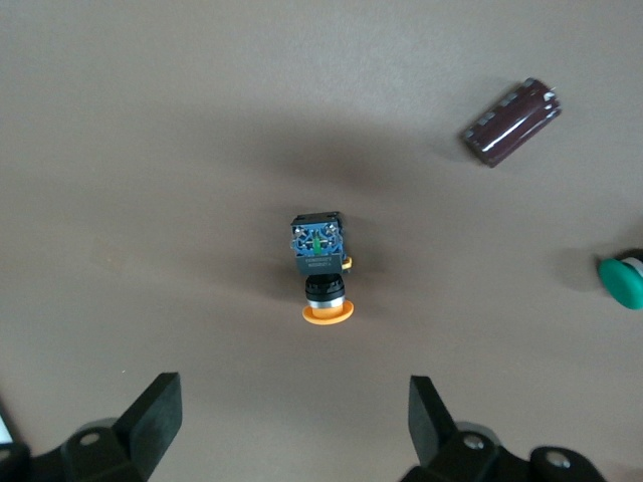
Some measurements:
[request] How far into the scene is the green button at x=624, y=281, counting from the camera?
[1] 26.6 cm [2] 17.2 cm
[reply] [1] 26.6 cm
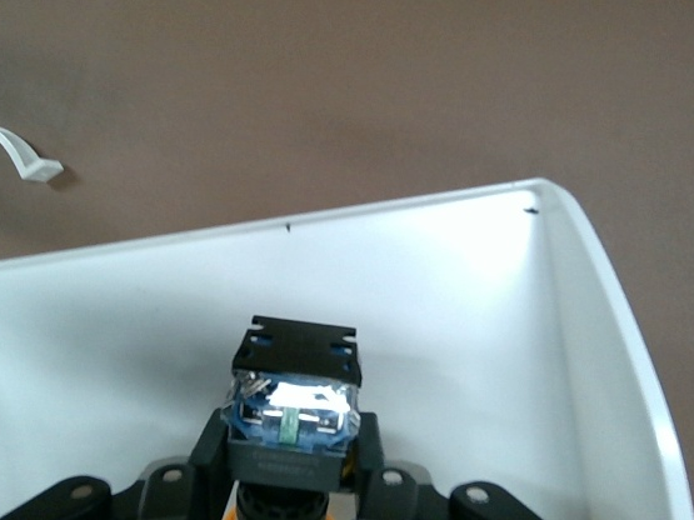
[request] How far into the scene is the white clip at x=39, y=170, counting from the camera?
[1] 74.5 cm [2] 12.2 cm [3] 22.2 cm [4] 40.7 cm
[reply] [4] 40.7 cm
